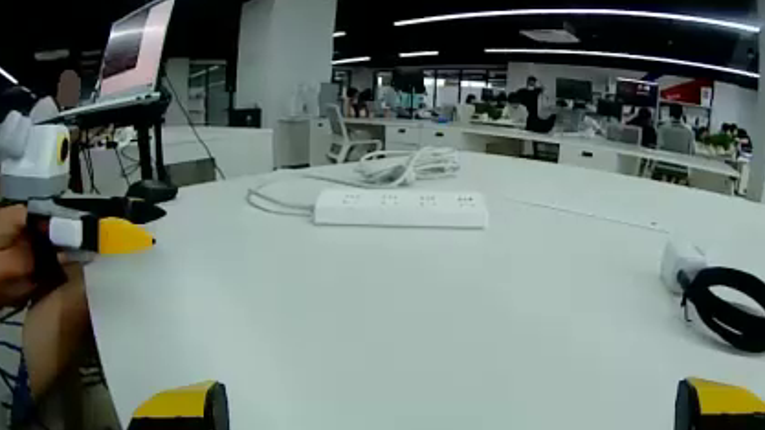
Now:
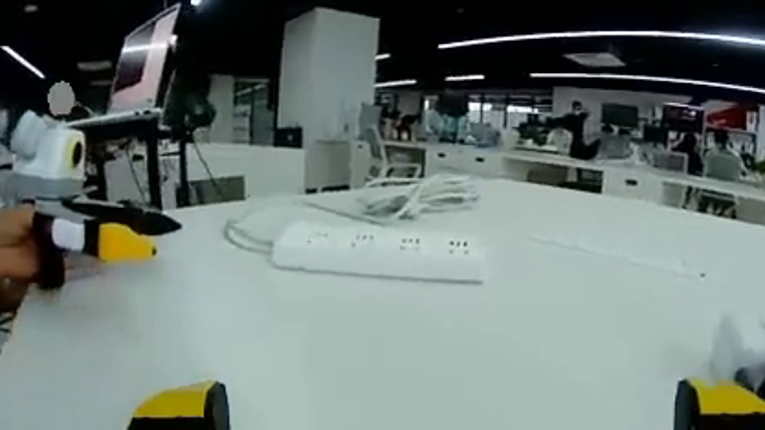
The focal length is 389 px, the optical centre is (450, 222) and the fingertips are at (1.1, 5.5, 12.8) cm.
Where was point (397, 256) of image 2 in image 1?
[417, 211]
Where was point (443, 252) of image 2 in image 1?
[454, 207]
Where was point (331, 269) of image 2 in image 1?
[367, 223]
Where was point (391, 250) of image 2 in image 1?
[413, 207]
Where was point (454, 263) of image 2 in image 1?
[465, 216]
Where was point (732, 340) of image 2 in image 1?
[672, 255]
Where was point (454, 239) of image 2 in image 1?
[461, 196]
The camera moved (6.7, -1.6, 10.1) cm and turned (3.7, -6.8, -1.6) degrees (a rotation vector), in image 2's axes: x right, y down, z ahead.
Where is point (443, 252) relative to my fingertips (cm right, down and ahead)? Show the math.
Same point in image 1: (454, 207)
Lens distortion: small
With the camera's turn undone = (454, 207) rotated by (-3.7, 6.8, 1.6) degrees = (501, 233)
Parallax in x = 501 - 443 = 58 px
Pixels from centre = 501 - 450 = 51 px
Depth = (focal length * move right - pixels from centre * move ahead) / parallax = (389 * 6.7 - 51 * 10.1) / 58 = (2606.3 - 515.1) / 58 = 2091.2 / 58 = 36.1 cm
Right of the camera = (x - centre x) * depth / focal length = (443 - 450) * 36.1 / 389 = -0.6 cm
Down from the camera = (y - centre y) * depth / focal length = (252 - 222) * 36.1 / 389 = 2.8 cm
From the fingertips = (right, down, depth) - fingertips = (-0.6, 2.8, 36.1) - (1.1, 5.5, 12.8) = (-1.7, -2.7, 23.3) cm
Between the fingers? no
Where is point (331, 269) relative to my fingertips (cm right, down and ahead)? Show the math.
Same point in image 1: (367, 223)
Lens distortion: small
With the camera's turn undone = (367, 223) rotated by (-3.7, 6.8, 1.6) degrees = (414, 246)
Parallax in x = 414 - 331 = 83 px
Pixels from centre = 414 - 450 = -36 px
Depth = (focal length * move right - pixels from centre * move ahead) / parallax = (389 * 6.7 - (-36) * 10.1) / 83 = (2606.3 - (-363.6)) / 83 = 2969.9 / 83 = 35.8 cm
Right of the camera: about -11.5 cm
Down from the camera: about 4.5 cm
From the fingertips = (right, down, depth) - fingertips = (-11.5, 4.5, 35.8) - (1.1, 5.5, 12.8) = (-12.6, -1.0, 23.0) cm
Between the fingers? no
